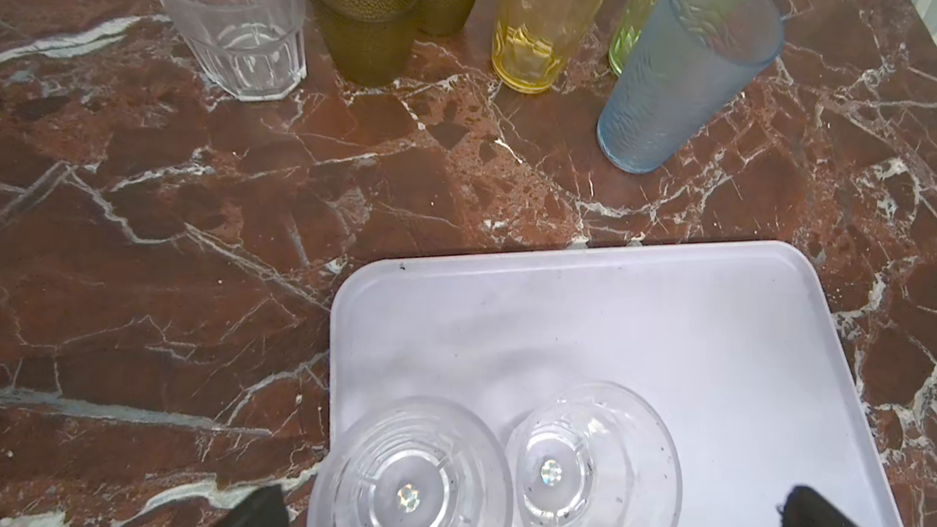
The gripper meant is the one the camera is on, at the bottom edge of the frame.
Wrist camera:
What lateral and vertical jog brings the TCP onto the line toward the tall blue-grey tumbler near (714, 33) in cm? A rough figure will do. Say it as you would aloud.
Right by eleven centimetres, up by six centimetres
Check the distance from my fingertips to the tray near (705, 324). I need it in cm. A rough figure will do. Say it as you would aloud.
Thirty-two centimetres
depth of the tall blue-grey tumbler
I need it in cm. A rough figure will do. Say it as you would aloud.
Thirty-one centimetres
